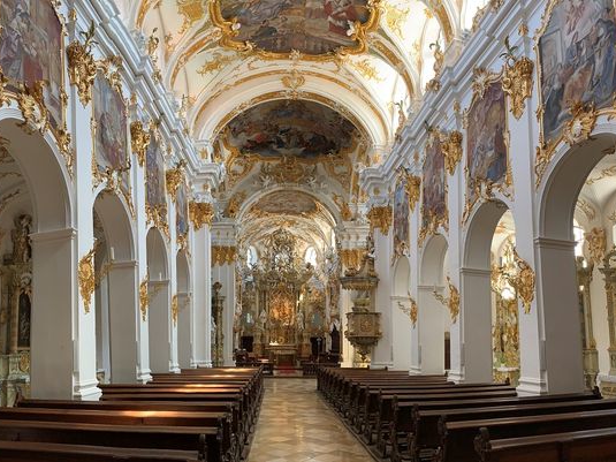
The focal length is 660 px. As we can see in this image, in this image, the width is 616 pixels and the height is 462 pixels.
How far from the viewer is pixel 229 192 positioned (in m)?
30.9

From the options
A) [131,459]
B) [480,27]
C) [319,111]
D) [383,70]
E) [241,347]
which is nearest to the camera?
[131,459]

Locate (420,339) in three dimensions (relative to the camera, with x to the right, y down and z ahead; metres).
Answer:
(2.88, 2.76, 16.82)

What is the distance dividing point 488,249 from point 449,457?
766 centimetres

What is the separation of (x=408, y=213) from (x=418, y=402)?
1029 centimetres

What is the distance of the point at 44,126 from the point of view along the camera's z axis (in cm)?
847

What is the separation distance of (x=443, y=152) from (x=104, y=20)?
7546 mm

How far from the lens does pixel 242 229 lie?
129ft

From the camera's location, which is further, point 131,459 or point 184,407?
point 184,407

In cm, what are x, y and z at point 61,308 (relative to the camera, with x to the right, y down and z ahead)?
(-347, 109, 930)

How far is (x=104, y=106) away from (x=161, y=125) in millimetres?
4946

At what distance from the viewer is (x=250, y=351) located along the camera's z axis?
44.4 metres

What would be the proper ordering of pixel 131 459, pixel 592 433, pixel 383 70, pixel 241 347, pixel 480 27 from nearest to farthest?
1. pixel 131 459
2. pixel 592 433
3. pixel 480 27
4. pixel 383 70
5. pixel 241 347

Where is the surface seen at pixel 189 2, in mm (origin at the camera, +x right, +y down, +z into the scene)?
(-2877, -5531, 16005)

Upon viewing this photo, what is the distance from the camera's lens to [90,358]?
31.7 ft

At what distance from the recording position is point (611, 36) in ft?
27.0

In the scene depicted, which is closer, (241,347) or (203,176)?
(203,176)

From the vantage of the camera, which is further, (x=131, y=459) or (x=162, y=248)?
(x=162, y=248)

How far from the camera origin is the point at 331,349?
140 ft

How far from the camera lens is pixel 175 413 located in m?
7.15

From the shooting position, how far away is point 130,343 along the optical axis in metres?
12.7

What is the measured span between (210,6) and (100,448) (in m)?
13.4

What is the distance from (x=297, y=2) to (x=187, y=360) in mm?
10894
